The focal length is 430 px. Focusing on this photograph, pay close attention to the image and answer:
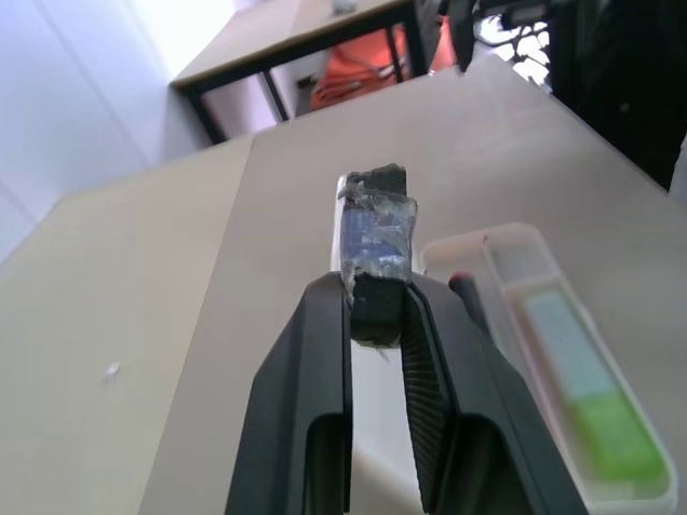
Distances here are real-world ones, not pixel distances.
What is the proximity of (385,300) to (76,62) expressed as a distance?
99.0 cm

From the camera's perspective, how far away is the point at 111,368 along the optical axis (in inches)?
15.14

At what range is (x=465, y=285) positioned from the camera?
0.289 metres

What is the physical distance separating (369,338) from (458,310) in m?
0.022

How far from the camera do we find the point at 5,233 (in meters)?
0.643

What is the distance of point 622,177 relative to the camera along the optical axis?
1.160 ft

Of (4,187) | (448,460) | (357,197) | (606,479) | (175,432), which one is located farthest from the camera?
(4,187)

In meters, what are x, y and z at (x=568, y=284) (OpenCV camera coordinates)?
(0.148, 0.018, 0.277)

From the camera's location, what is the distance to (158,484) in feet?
0.892

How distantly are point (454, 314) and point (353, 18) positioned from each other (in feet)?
3.528

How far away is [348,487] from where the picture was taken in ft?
0.213

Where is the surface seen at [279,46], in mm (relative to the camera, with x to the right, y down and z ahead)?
(-156, -512, 1030)

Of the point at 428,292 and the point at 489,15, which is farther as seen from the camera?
the point at 489,15

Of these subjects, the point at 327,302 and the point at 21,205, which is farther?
the point at 21,205

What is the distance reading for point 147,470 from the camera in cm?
28.3

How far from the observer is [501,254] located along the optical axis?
323mm

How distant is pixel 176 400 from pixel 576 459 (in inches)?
10.73

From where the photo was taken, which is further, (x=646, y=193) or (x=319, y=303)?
(x=646, y=193)

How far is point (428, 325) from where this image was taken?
0.241 ft

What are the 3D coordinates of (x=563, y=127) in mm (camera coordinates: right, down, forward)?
(240, -142, 462)

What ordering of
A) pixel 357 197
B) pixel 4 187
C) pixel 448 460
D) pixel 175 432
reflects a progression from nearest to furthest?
1. pixel 448 460
2. pixel 357 197
3. pixel 175 432
4. pixel 4 187

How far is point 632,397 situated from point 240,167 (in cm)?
60.8

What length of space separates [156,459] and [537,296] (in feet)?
0.916
